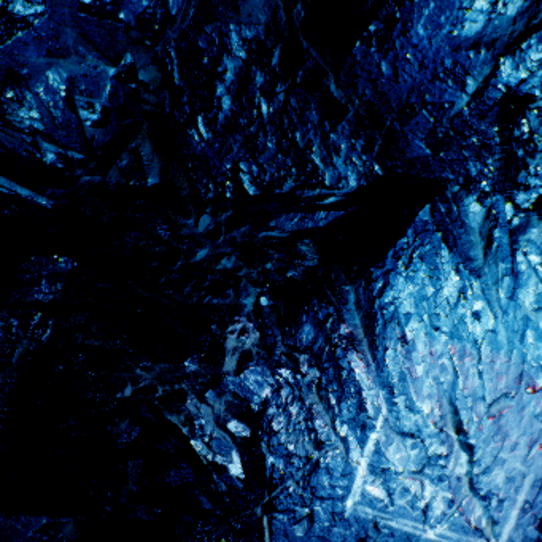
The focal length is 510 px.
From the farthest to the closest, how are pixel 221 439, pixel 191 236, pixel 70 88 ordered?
pixel 191 236, pixel 221 439, pixel 70 88

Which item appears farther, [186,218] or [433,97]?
[186,218]

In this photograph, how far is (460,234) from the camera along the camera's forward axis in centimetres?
305

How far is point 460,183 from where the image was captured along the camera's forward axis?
311cm

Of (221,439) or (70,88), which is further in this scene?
(221,439)

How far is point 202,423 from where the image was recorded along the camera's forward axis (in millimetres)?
2652

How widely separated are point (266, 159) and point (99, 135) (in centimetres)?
111

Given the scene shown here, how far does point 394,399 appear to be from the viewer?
2.88 meters

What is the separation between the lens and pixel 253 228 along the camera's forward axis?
3.12 metres

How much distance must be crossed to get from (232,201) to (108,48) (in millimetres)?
1299

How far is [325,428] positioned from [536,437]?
1.56 m

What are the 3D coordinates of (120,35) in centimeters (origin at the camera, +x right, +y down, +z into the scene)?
(-53, -81, 202)

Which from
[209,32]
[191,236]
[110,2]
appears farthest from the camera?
[191,236]

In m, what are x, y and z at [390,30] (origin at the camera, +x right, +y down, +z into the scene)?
(0.59, -1.13, 2.70)

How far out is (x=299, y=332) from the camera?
2836mm

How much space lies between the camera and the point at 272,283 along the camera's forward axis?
2984 millimetres

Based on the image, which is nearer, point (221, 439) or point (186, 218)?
point (221, 439)

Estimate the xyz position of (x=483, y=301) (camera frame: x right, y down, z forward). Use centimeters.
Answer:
(131, 20, 306)

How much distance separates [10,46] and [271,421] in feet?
6.41

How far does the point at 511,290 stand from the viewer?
309cm

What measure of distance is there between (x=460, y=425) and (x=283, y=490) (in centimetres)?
120

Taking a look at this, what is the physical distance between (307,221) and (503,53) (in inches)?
50.7

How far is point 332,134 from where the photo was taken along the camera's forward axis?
3060 millimetres
